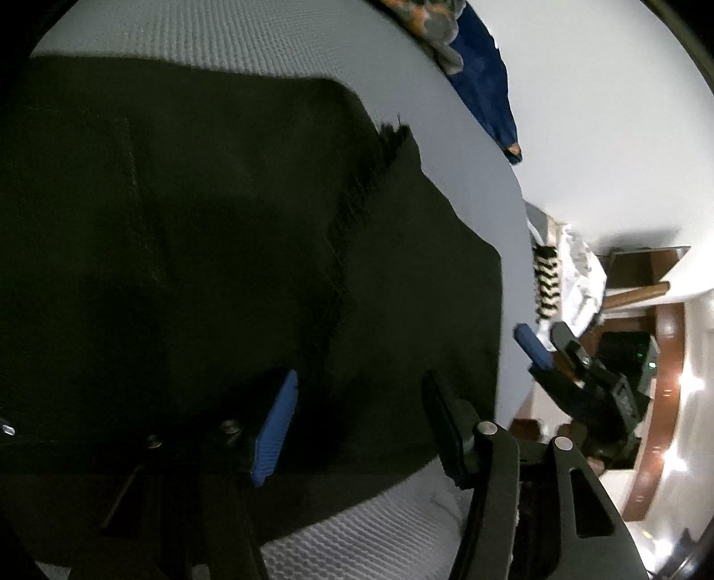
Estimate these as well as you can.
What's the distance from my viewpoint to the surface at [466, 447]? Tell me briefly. I'd estimate 7.0 cm.
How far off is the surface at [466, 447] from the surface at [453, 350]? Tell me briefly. ~15.7 cm
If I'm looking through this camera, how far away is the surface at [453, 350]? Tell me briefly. Somewhere near 21.9 cm.
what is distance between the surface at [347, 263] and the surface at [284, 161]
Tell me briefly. Close to 6.4 cm.
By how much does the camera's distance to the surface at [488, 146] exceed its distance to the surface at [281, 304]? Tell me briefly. 33.1 cm behind.
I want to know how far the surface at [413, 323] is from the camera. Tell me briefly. It's about 18.6 cm away.
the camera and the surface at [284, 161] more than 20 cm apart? no
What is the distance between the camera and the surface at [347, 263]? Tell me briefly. The surface at [347, 263] sits about 14.7 cm away.
